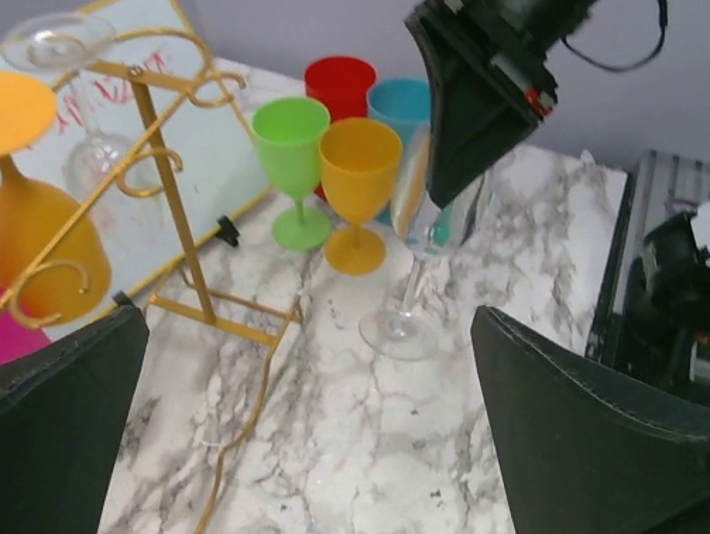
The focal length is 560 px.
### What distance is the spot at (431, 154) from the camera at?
360 mm.

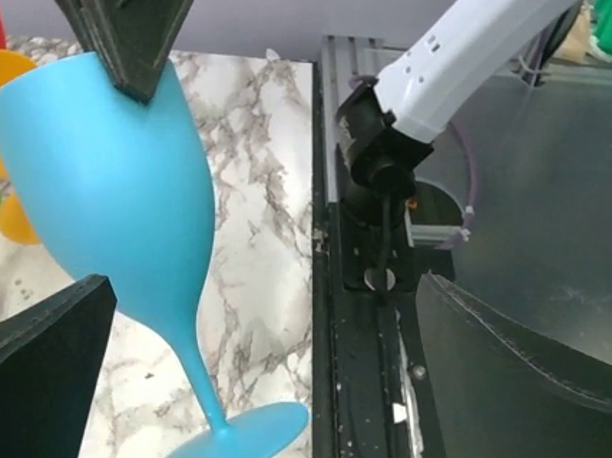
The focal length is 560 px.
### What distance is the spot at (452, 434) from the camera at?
121 mm.

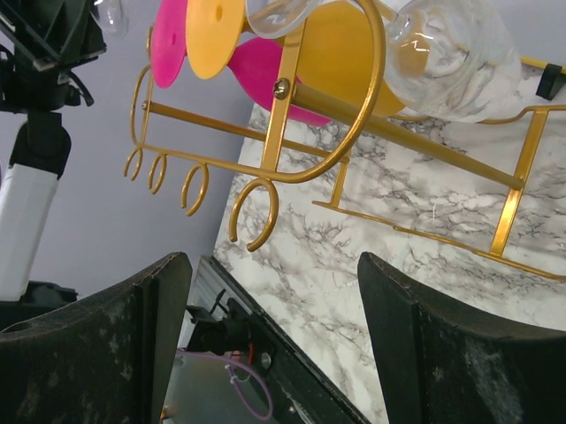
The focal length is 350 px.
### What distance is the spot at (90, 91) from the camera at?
693 mm.

